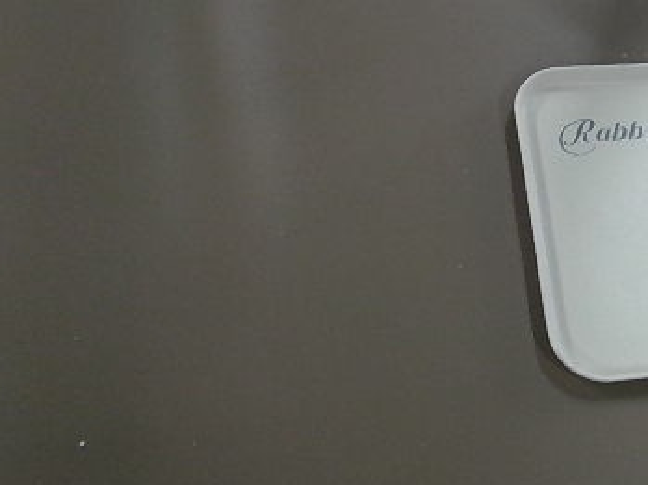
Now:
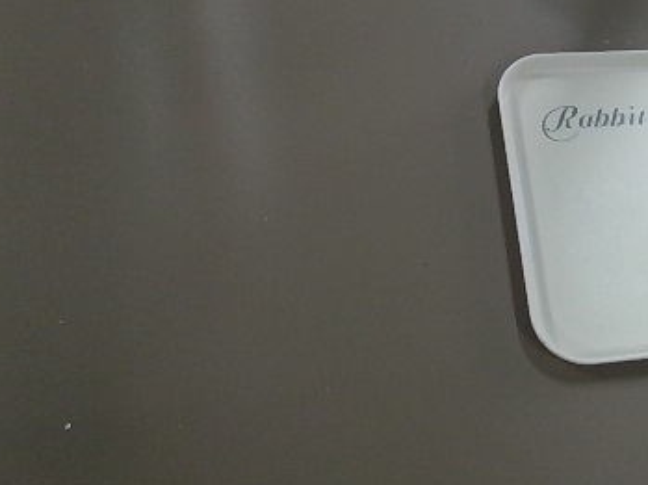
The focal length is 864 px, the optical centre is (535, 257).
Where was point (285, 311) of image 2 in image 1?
[299, 327]
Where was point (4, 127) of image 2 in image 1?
[20, 142]
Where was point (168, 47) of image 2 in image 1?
[183, 61]
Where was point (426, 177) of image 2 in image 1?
[442, 191]
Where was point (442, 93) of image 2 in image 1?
[458, 107]
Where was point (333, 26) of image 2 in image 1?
[349, 40]
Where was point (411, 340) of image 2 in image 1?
[426, 357]
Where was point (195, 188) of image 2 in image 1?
[210, 203]
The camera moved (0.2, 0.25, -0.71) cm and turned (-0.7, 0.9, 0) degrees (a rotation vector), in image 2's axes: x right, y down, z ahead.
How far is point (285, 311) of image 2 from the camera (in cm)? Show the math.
In image 1: (299, 327)
Lens distortion: small
With the camera's turn undone = (299, 327) rotated by (0.7, -0.9, 0) degrees = (285, 317)
Parallax in y = 317 − 311 = 6 px, too small to triangulate
Estimated depth ≈ 50.6 cm
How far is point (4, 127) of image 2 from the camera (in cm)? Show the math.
In image 1: (20, 142)
Lens distortion: small
With the camera's turn undone = (20, 142) rotated by (0.7, -0.9, 0) degrees = (1, 130)
Parallax in x = 1 − 4 = -3 px, too small to triangulate
Estimated depth ≈ 52.6 cm
